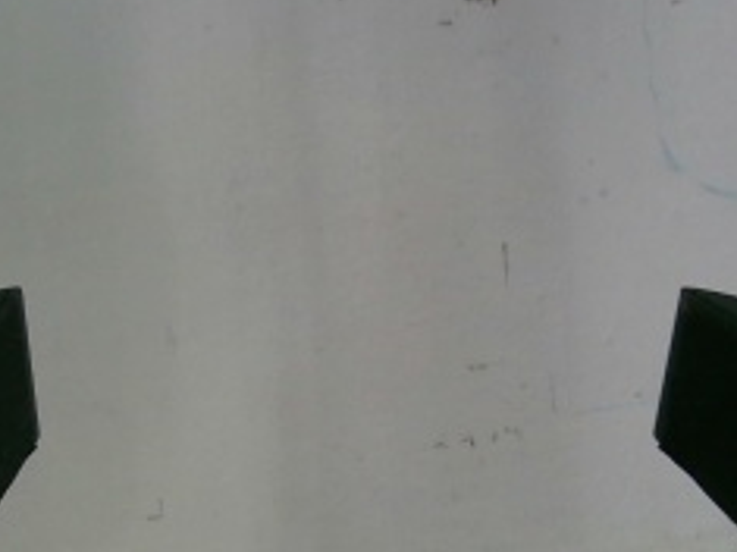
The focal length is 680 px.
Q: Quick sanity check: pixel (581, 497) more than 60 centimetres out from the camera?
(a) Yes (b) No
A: b
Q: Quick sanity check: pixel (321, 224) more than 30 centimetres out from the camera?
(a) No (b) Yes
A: a
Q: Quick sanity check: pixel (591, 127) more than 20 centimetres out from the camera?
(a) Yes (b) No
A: a
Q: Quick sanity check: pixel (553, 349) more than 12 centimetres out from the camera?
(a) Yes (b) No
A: a
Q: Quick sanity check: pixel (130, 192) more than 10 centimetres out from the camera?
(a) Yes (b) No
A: a
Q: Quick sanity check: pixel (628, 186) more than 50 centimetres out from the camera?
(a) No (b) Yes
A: a
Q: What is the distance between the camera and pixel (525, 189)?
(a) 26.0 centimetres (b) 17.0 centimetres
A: a
